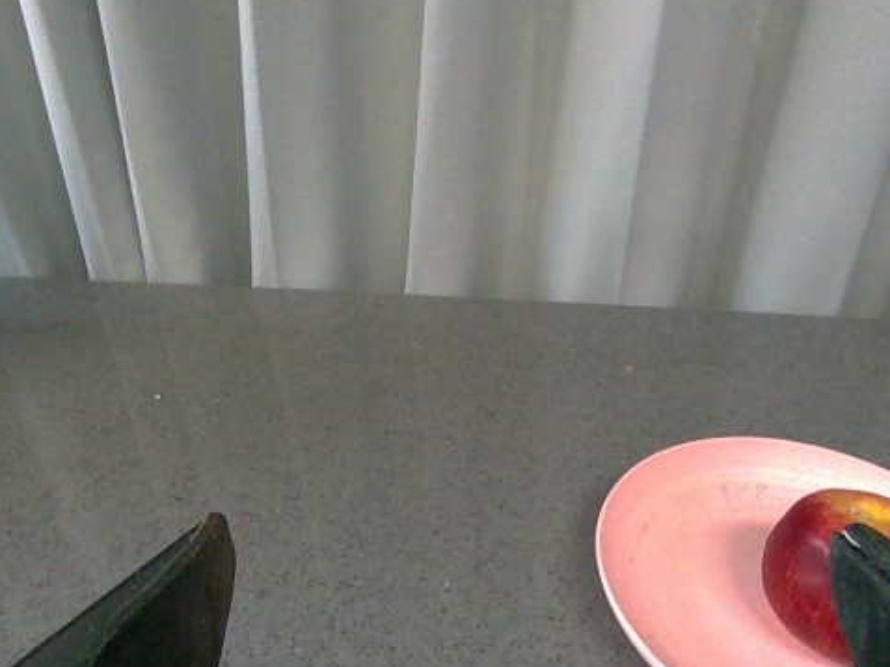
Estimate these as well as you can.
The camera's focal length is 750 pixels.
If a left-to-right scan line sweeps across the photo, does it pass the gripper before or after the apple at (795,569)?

Before.

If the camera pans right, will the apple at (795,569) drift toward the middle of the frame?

Yes.

